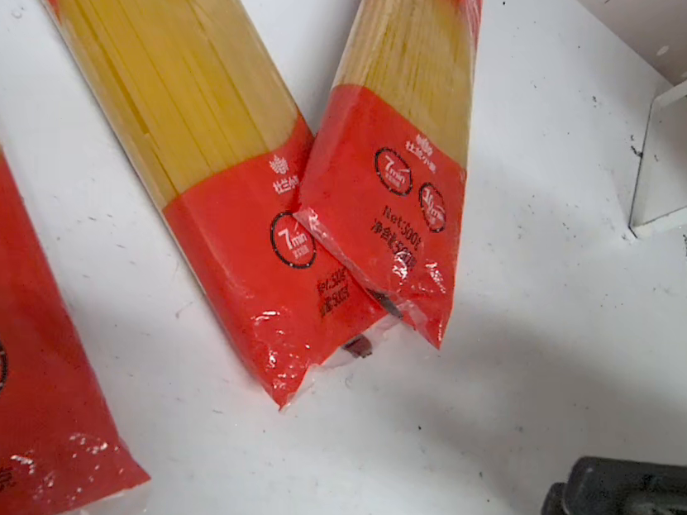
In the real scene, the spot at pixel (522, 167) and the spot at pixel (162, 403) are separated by 0.29 metres, point to point.
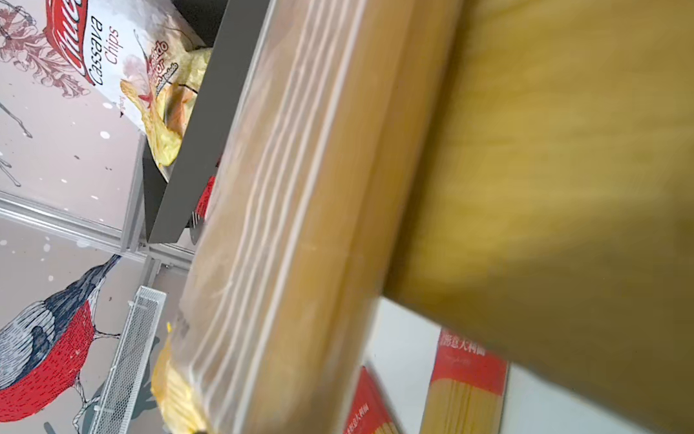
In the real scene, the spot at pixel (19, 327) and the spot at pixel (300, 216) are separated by 0.92 metres, point to point.
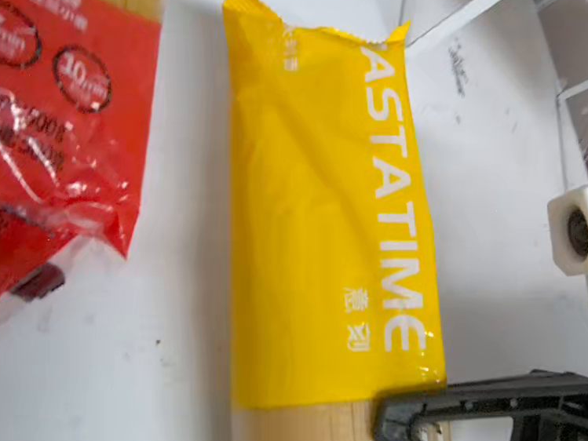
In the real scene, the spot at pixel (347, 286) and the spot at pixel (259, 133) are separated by 0.07 metres, point to point.
